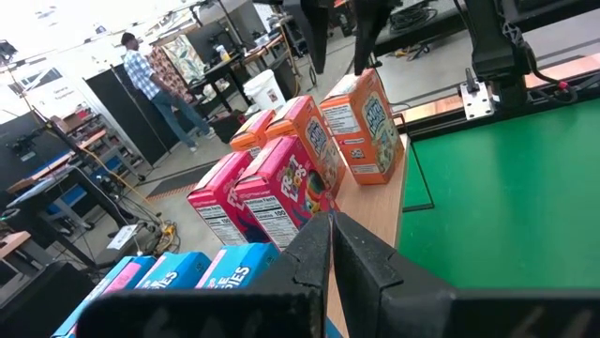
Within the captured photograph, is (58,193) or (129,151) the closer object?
(58,193)

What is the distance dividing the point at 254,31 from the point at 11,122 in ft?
12.020

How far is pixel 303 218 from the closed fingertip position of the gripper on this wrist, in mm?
171

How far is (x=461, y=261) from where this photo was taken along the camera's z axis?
1.341 feet

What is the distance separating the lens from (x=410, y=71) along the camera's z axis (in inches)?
137.82

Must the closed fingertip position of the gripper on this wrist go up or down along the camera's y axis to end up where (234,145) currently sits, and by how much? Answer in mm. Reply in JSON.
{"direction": "up", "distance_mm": 53}

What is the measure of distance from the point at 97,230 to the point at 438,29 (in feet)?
13.731

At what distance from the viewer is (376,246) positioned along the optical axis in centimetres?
7.7

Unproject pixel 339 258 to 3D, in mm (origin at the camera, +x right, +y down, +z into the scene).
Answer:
(11, 25, 88)

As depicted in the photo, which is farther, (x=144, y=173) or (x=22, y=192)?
(x=144, y=173)

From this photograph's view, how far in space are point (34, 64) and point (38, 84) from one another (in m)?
0.259

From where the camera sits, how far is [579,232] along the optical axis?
36.7cm

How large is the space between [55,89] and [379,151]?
5.443 m

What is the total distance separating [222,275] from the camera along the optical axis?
0.543ft

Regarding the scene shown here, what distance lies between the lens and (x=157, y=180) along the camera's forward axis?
4575 mm

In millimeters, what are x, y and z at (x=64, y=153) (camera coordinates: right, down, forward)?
(-2151, -166, 2709)

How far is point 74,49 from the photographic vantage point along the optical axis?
442.8 centimetres

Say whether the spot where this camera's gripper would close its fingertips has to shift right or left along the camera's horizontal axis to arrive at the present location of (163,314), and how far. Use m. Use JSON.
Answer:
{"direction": "left", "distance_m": 0.027}

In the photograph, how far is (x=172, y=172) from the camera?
4.554 metres

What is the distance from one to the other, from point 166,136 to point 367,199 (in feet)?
18.180

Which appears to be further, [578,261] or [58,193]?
[58,193]

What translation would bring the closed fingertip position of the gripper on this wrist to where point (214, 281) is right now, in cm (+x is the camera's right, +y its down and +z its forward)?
(-5.8, 4.0, 5.4)

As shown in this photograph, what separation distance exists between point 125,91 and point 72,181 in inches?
104.46

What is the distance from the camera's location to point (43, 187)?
97.63 inches

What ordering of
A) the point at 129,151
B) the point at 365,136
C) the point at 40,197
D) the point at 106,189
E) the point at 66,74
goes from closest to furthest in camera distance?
the point at 365,136
the point at 40,197
the point at 106,189
the point at 66,74
the point at 129,151

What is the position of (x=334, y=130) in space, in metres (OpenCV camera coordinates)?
(0.034, -0.045, 0.329)

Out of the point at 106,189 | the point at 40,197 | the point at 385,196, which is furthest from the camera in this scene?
the point at 106,189
